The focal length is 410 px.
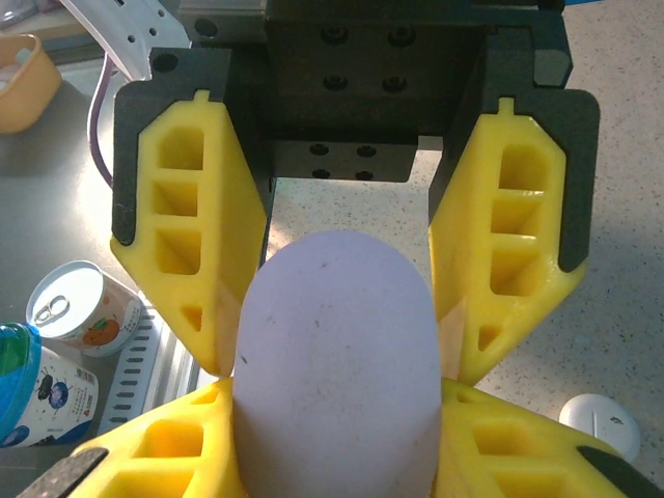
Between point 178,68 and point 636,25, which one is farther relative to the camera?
point 636,25

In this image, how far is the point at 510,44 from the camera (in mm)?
94

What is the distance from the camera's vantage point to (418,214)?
1.374 feet

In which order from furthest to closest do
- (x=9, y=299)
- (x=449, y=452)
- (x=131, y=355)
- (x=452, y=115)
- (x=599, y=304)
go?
(x=9, y=299)
(x=131, y=355)
(x=599, y=304)
(x=452, y=115)
(x=449, y=452)

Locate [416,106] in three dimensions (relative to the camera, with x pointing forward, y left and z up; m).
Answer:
(0.120, -0.025, 0.044)

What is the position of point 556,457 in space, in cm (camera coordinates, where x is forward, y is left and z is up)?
(6.2, -3.4, -3.1)

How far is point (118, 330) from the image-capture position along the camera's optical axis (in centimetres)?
38.3

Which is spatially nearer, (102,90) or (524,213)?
(524,213)

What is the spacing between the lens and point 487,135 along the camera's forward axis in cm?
9.1

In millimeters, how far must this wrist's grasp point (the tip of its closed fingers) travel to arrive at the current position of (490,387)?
274

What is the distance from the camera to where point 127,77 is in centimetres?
34.5

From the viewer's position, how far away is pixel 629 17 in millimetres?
506

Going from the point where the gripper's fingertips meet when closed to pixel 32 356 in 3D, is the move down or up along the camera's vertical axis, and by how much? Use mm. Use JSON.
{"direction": "down", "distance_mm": 42}

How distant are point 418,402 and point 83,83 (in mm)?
786

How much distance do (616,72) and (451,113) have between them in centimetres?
48.1

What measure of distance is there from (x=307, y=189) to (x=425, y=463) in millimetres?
406

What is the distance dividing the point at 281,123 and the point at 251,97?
17 mm

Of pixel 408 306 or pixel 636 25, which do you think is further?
pixel 636 25

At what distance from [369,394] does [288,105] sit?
87 mm

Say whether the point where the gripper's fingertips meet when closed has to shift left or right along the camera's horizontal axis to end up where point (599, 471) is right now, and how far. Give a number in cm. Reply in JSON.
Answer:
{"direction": "right", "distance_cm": 3.7}

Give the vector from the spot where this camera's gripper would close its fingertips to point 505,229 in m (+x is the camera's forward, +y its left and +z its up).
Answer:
(0.004, -0.040, 0.040)

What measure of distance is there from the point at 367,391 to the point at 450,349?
31mm

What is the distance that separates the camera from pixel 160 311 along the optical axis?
0.091 metres

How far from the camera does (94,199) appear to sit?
518 millimetres

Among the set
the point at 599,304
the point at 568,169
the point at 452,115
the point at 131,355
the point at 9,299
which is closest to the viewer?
the point at 568,169

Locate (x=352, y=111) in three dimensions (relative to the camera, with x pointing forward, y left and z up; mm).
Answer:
(124, -6, 43)

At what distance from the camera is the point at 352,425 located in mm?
73
